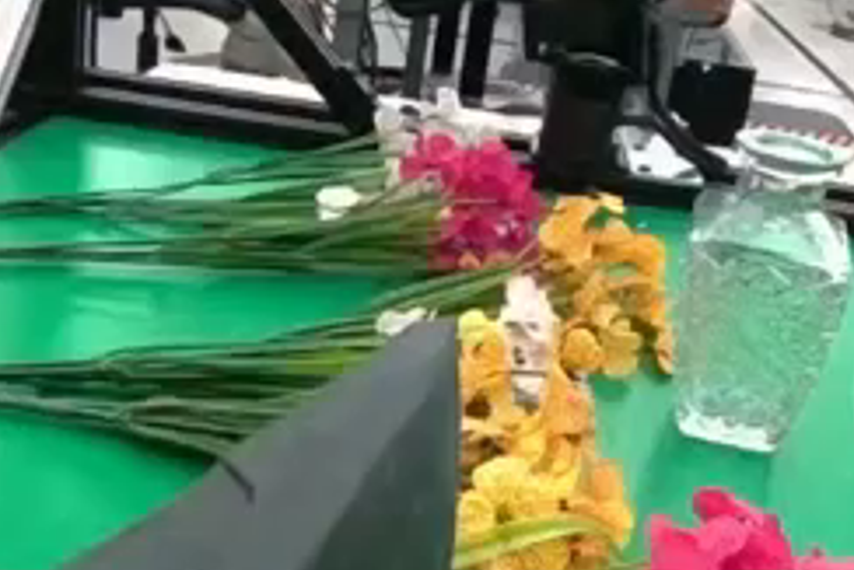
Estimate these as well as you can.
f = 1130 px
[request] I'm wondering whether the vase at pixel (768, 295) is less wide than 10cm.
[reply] Yep
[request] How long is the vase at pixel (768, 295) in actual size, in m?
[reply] 0.138m
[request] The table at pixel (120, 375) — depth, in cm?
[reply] 44.6cm
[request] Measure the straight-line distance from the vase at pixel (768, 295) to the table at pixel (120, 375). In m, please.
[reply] 0.260m
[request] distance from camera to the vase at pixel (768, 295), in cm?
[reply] 45.7cm
